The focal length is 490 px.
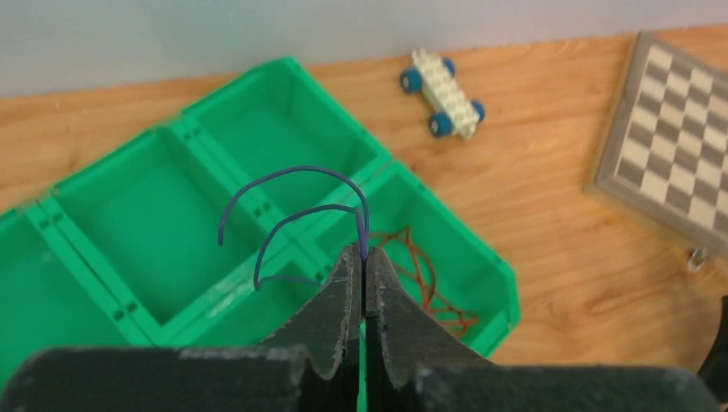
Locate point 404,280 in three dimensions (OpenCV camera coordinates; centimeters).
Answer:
(3.9, 7.1, 46.8)

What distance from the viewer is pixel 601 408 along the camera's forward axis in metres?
0.03

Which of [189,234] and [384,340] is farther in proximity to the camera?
[189,234]

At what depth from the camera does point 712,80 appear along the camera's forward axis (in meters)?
0.65

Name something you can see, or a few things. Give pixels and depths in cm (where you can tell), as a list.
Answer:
- green bin (140, 197): 44.8 cm
- thin purple cable (366, 229)

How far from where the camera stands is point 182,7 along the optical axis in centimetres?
43.5

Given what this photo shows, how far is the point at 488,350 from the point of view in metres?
0.42

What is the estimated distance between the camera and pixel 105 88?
1.618 ft

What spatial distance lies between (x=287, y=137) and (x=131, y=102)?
0.16 metres

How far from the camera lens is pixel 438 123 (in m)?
0.54

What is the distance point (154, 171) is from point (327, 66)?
22.6 cm

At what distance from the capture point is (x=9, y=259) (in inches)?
15.81

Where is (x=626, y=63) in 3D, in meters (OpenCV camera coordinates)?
(0.349, -0.189, 0.641)

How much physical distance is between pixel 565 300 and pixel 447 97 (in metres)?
0.25

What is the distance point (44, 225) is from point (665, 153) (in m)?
0.63

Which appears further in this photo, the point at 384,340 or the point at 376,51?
the point at 376,51

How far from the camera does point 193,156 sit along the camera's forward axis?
1.320 feet

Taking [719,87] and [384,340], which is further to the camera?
[719,87]
